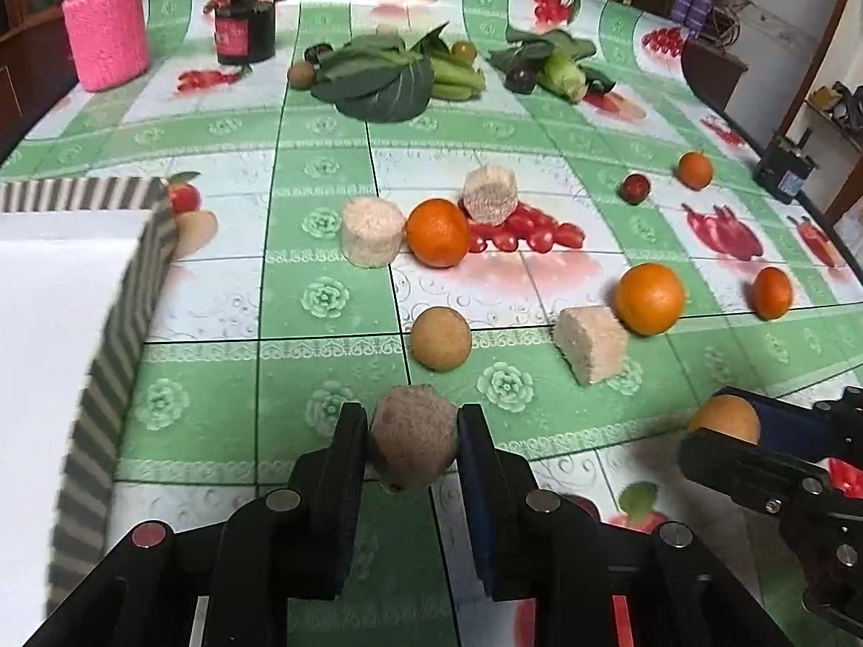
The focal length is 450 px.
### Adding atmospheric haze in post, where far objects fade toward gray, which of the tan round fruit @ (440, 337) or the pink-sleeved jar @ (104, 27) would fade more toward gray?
the pink-sleeved jar

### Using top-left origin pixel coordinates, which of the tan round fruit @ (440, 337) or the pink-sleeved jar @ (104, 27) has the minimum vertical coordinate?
the pink-sleeved jar

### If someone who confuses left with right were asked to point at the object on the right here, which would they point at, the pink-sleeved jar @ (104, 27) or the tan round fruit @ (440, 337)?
the pink-sleeved jar

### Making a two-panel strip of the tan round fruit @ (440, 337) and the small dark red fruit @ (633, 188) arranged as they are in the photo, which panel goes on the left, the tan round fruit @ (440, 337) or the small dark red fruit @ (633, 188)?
the tan round fruit

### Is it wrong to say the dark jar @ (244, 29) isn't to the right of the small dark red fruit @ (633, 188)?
no

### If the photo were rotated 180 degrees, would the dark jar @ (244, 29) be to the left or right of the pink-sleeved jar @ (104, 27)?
left

